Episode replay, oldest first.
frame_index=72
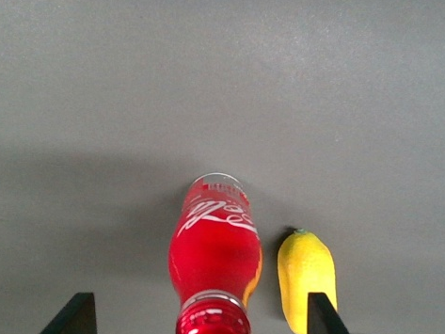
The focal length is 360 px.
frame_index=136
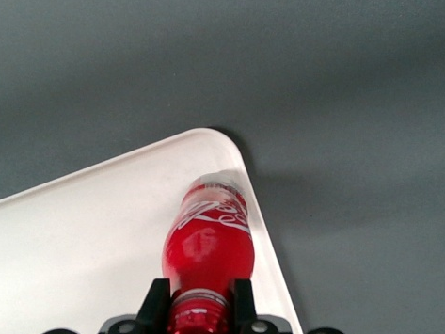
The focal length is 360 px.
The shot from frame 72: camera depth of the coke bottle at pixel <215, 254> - 15.9 cm.
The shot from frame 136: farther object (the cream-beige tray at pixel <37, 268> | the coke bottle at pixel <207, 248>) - The cream-beige tray.
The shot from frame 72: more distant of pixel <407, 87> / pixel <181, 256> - Pixel <407, 87>.
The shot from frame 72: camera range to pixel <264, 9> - 26.8 cm.
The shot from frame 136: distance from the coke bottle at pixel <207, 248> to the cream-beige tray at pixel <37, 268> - 24.2 cm.
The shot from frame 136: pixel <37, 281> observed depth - 33.2 cm.
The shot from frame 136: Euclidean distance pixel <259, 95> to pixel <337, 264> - 15.7 cm.
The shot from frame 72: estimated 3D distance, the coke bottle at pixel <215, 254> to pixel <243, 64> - 16.5 cm.
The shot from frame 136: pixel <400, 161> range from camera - 29.2 cm.
